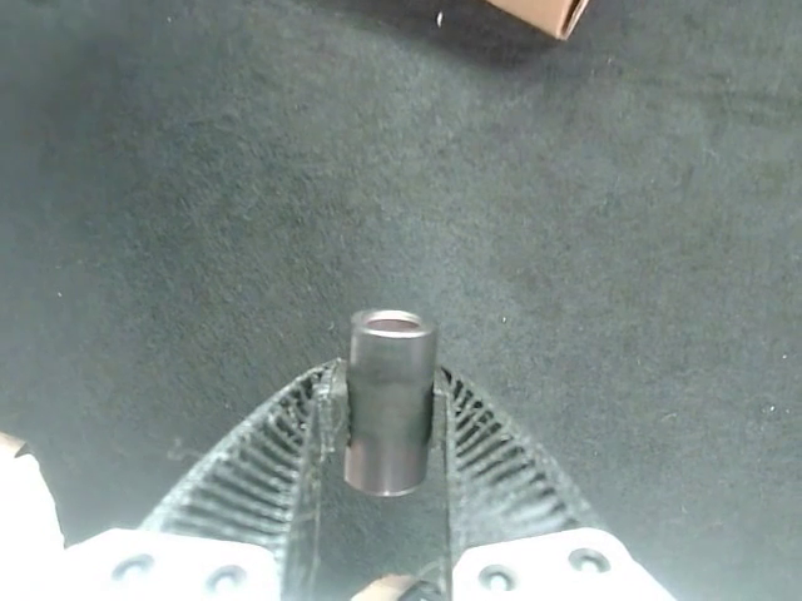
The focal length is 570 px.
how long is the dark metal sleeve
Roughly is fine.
approximately 4 cm
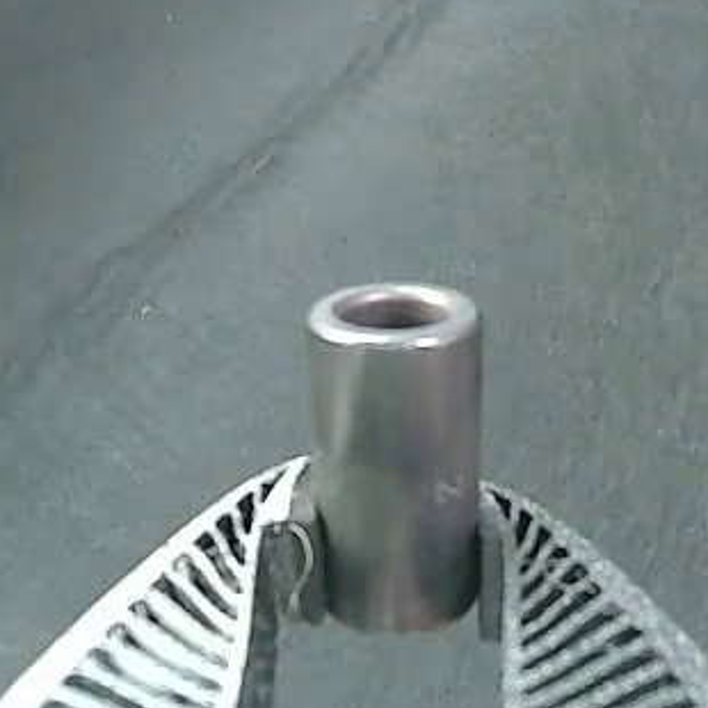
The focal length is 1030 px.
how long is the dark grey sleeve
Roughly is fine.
approximately 4 cm
